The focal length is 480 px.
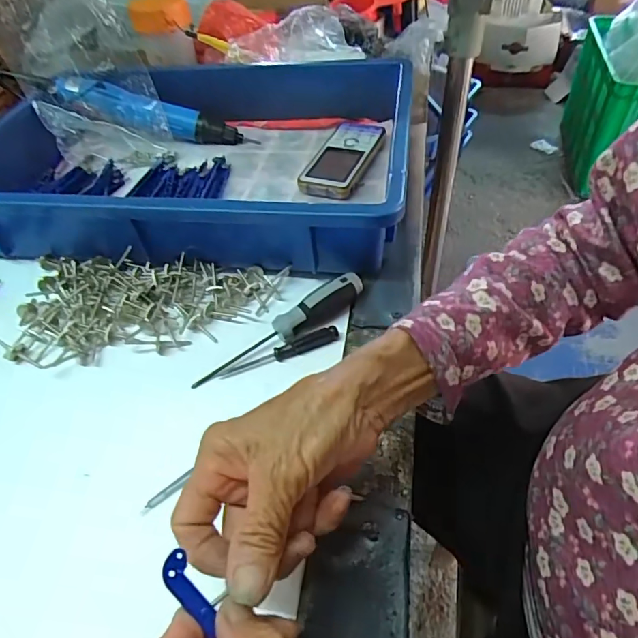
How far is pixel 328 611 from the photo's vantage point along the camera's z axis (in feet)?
0.772

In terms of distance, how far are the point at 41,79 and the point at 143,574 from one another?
1.777 ft

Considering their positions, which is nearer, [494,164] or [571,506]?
[571,506]

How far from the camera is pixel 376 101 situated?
0.569 metres

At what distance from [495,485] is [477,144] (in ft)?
6.069

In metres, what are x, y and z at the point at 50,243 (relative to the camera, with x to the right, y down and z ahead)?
(-0.258, -0.072, 0.464)

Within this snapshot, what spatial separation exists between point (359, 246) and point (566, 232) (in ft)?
0.511

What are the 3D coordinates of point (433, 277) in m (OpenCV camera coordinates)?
(0.256, -0.093, 1.077)

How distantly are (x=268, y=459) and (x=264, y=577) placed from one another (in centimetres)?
4.5

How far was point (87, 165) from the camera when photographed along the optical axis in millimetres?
565

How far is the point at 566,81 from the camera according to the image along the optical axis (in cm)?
242.6

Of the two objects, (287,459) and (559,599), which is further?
(559,599)

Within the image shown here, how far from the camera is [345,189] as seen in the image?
1.555 ft

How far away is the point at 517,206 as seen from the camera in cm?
168.7

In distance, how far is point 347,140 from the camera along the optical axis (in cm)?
52.8

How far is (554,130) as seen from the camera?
2.098 metres

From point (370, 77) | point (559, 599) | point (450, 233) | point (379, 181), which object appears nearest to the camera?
point (559, 599)

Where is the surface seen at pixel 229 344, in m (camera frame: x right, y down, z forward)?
(-0.070, 0.020, 0.375)

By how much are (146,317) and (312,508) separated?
226 millimetres

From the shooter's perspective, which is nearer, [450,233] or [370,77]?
[370,77]

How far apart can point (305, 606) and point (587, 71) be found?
2.070 m

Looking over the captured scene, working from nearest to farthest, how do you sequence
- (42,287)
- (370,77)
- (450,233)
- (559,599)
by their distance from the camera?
(559,599) → (42,287) → (370,77) → (450,233)

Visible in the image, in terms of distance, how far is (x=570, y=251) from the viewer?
291mm
